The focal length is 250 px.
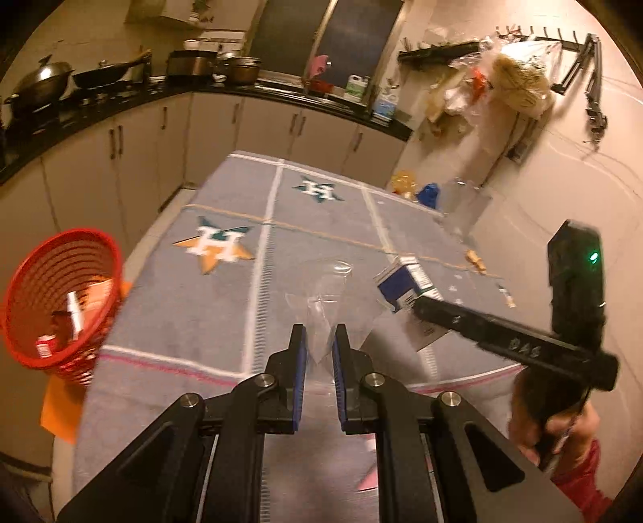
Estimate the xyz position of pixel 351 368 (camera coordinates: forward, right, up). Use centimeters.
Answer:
(8.7, 1.2, -3.8)

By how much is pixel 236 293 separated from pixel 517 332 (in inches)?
9.89

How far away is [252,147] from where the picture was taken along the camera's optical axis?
55.84 inches

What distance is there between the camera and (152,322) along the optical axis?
191 mm

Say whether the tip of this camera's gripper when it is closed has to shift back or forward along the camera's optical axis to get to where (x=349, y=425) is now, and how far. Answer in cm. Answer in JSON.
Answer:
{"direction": "back", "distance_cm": 6.5}

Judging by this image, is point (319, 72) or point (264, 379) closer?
point (264, 379)

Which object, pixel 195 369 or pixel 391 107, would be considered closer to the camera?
pixel 195 369

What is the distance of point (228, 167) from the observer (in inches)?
17.90

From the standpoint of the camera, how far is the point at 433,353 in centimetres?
28.3

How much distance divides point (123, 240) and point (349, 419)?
4.331 ft

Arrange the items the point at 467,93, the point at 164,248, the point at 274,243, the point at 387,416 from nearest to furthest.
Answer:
the point at 387,416 < the point at 164,248 < the point at 274,243 < the point at 467,93

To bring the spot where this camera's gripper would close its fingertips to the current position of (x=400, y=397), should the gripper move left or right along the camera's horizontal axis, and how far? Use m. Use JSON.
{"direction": "right", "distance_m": 0.027}

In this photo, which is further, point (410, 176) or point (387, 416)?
point (410, 176)

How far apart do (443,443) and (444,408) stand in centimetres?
1.2

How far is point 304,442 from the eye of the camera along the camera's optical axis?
0.548 feet

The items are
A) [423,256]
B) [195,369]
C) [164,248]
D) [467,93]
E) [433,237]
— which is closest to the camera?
[195,369]

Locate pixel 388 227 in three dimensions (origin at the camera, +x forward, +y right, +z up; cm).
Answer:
(47.8, 13.8, 7.9)

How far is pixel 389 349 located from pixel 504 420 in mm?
220

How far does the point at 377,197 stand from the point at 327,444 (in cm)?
53.5

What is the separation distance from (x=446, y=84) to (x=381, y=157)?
688mm

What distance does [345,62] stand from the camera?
1.469 m

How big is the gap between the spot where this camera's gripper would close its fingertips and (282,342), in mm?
115

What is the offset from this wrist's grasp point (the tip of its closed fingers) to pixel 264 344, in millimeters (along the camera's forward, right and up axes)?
(93, -53, -39)

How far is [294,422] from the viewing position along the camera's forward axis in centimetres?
6.7

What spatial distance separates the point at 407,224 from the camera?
521 millimetres

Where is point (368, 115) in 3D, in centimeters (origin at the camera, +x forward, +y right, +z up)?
(159.4, 36.9, 114.9)

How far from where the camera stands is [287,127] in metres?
1.341
